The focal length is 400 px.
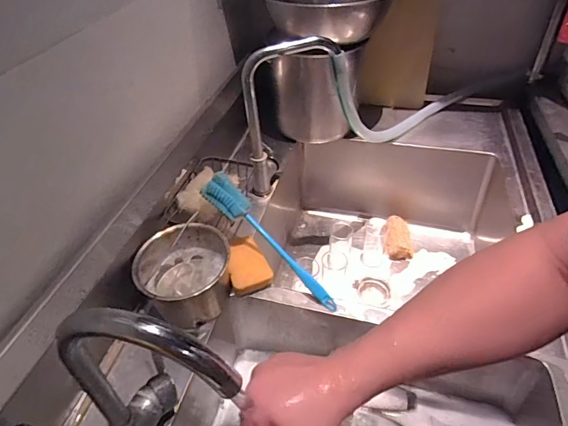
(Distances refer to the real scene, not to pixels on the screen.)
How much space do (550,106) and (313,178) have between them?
25.67 inches

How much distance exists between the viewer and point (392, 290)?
1.10m

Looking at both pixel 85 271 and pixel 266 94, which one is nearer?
pixel 85 271

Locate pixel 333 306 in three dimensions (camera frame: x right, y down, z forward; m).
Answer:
(0.083, 0.155, 0.699)

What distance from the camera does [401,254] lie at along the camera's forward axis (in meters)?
1.14

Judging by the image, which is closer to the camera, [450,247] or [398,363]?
[398,363]

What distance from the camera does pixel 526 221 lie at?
0.84 m

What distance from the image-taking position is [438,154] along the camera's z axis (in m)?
1.07

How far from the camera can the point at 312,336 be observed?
0.81 metres

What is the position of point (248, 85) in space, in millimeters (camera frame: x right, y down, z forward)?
(-72, -260, 791)

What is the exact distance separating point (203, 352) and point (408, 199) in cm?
102.5

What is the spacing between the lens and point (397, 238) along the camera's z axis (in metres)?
1.14

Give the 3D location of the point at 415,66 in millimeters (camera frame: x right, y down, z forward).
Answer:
(437, -491, 1308)

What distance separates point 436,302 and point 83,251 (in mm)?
518

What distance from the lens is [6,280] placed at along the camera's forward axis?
0.52 m

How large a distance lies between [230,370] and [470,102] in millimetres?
1147

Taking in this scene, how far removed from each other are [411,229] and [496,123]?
0.38m

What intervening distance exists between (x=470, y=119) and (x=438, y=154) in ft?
0.66

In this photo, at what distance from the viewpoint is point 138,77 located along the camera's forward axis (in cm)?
72.8

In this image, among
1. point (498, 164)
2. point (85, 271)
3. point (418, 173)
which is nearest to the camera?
point (85, 271)

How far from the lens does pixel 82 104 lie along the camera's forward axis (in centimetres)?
60.6

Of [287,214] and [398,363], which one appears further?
[287,214]

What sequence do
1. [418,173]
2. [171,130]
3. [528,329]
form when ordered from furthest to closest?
[418,173]
[171,130]
[528,329]
